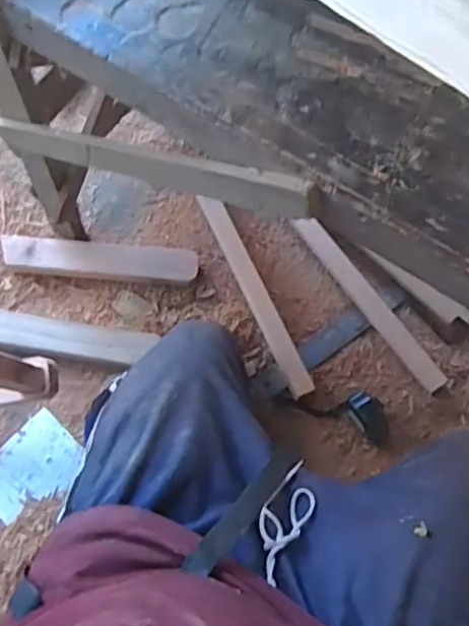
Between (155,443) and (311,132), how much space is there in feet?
1.124

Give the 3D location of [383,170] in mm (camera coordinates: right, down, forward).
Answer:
(114, -110, 485)

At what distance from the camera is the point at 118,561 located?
1.729ft

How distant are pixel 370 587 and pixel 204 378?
0.275 metres

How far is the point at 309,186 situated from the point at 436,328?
0.527 m

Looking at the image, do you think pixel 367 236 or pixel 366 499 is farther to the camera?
pixel 366 499

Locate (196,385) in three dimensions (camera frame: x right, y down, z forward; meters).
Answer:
(-0.044, 0.082, 0.710)

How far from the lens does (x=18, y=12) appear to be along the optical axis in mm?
540

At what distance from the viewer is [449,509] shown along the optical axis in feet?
2.044

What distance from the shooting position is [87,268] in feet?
3.110

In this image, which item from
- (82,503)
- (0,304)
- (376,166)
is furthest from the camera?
(0,304)

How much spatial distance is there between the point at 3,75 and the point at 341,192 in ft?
1.245

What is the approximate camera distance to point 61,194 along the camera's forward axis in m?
0.822

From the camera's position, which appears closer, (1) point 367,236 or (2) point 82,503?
(1) point 367,236

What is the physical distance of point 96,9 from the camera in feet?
1.743

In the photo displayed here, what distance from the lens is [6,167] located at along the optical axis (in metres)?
1.039

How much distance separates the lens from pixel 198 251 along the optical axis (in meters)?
0.972

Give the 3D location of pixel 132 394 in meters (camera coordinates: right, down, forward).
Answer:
(-0.114, 0.090, 0.690)

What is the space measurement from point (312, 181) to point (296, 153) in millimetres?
25

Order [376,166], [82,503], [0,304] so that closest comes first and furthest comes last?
1. [376,166]
2. [82,503]
3. [0,304]

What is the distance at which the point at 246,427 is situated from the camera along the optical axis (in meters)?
0.699

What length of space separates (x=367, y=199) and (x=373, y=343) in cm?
48.9
